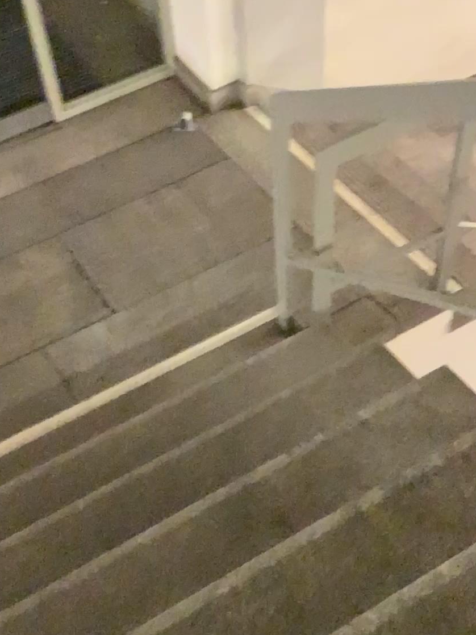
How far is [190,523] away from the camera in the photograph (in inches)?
90.2

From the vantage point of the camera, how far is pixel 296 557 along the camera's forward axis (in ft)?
6.31

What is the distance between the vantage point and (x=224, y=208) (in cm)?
398

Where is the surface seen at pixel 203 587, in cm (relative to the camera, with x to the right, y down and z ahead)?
(-8, 62, 204)

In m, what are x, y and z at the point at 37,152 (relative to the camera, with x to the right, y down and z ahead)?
(-0.95, -0.78, 4.32)

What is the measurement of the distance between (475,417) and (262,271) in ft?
5.04

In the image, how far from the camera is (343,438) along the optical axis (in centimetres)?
244

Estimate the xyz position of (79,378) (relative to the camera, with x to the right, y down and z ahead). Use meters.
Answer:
(-0.58, 0.22, 3.30)

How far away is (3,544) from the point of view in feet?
8.08

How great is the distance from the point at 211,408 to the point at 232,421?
0.46ft

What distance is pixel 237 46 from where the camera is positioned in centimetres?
422

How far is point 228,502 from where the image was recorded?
7.64 feet

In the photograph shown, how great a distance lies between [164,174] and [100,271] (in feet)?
2.19

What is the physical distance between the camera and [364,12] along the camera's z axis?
4.51 meters

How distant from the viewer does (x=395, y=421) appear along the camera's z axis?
243 cm

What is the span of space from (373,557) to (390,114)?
98cm
